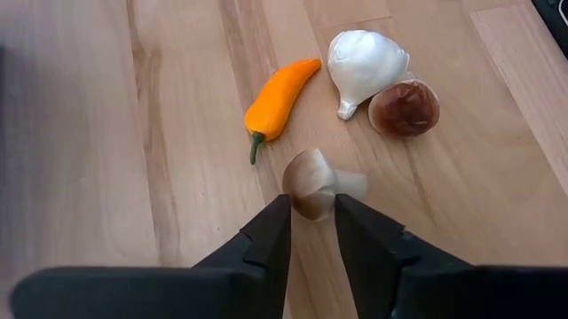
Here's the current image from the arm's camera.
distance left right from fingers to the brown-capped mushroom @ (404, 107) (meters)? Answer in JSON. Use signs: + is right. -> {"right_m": 0.039}
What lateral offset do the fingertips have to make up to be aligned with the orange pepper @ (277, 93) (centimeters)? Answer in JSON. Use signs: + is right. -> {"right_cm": -1.4}
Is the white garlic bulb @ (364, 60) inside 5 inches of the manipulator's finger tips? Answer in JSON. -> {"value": true}
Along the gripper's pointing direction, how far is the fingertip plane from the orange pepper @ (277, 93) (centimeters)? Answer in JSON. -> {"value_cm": 3.5}
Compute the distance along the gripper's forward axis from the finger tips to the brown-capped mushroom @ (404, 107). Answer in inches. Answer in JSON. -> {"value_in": 0.9}
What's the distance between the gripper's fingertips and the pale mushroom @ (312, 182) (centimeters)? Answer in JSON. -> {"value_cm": 1.1}
